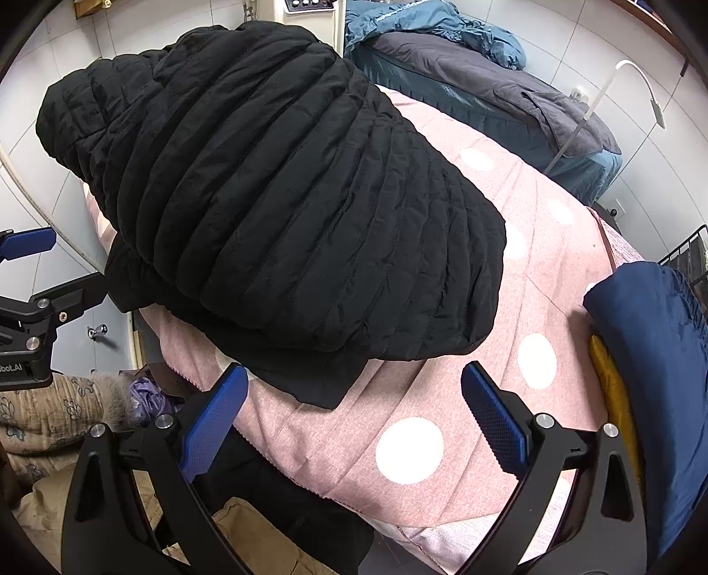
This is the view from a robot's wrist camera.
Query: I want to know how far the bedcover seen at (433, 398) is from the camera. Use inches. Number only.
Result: 9.6
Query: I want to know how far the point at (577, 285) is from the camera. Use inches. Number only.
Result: 12.2
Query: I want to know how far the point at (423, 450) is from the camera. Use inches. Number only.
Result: 8.5
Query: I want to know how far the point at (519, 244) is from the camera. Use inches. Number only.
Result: 13.4
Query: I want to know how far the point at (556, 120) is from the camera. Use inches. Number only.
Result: 21.0
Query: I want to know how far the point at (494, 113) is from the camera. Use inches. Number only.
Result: 28.2
